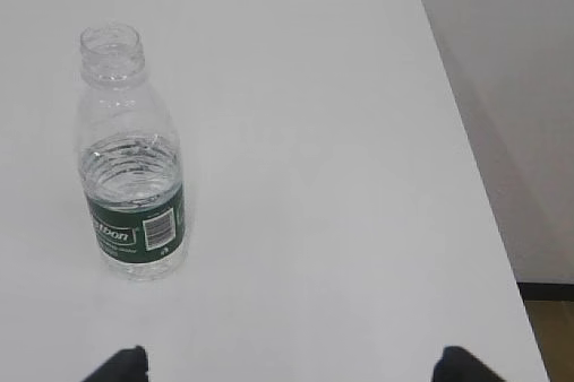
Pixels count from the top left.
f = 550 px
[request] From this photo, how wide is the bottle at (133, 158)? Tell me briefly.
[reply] Probably around 5.5 centimetres.
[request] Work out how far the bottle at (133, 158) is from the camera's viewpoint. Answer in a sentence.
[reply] The bottle at (133, 158) sits about 30.9 centimetres away.
